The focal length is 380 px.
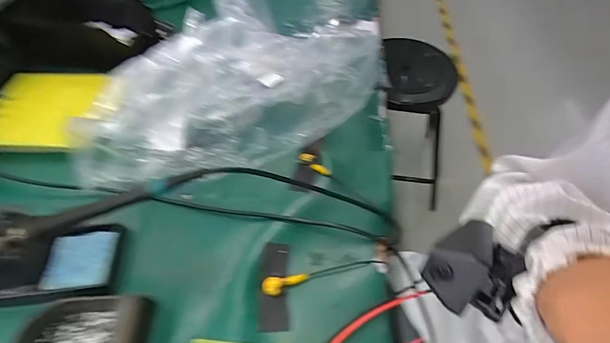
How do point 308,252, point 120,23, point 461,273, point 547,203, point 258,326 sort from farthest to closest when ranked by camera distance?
point 120,23, point 308,252, point 258,326, point 547,203, point 461,273

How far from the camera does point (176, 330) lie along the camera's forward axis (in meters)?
0.356

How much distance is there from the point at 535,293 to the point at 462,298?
0.107 ft

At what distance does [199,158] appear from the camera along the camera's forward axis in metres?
0.455

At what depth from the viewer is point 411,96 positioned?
40.23 inches

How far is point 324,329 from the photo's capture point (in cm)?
35.9

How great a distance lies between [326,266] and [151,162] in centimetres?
23.5

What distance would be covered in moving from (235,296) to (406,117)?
3.863 ft

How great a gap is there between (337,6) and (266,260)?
0.538m

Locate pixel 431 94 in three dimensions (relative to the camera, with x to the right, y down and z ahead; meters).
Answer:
(0.356, -0.215, 1.022)

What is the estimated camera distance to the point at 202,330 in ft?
1.160

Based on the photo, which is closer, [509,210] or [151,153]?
[509,210]

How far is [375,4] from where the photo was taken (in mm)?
745

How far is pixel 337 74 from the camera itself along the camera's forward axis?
1.775ft

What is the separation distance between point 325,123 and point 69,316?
1.097 feet

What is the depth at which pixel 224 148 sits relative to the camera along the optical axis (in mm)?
455

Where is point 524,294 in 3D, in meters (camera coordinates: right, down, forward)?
(0.102, 0.057, 0.171)

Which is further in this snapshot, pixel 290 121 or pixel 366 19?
pixel 366 19

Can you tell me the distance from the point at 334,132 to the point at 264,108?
0.095 metres

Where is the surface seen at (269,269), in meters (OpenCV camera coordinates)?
(-0.035, 0.098, 0.388)

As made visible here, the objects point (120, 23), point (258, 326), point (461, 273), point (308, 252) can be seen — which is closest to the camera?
point (461, 273)

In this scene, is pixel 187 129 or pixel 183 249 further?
pixel 187 129

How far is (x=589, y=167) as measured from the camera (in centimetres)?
23.6
